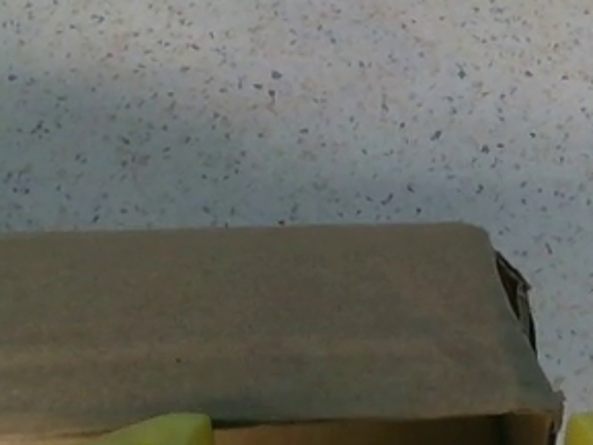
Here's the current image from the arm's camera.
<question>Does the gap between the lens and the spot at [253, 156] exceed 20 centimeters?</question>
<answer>yes</answer>
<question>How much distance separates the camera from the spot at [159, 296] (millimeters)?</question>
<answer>It's about 128 millimeters away.</answer>
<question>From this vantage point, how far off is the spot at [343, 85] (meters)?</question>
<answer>Its depth is about 0.332 meters.</answer>
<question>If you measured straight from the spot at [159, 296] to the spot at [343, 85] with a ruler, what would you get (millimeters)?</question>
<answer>My estimate is 220 millimeters.</answer>
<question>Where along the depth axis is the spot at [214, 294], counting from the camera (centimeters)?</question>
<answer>Somewhere near 12.7 centimeters.</answer>
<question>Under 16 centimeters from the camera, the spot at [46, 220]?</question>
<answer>no</answer>
